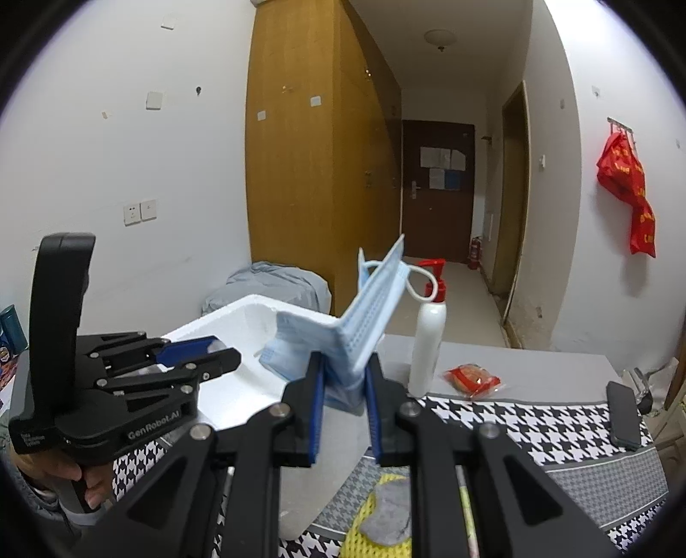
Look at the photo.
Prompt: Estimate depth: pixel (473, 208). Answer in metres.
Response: approximately 3.230 m

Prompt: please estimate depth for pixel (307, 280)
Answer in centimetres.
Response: approximately 141.2 cm

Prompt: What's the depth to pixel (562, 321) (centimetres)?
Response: approximately 99.5 cm

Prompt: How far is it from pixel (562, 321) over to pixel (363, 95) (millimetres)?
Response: approximately 1937 mm

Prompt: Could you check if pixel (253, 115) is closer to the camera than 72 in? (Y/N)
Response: Y

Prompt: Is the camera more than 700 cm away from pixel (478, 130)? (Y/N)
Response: N

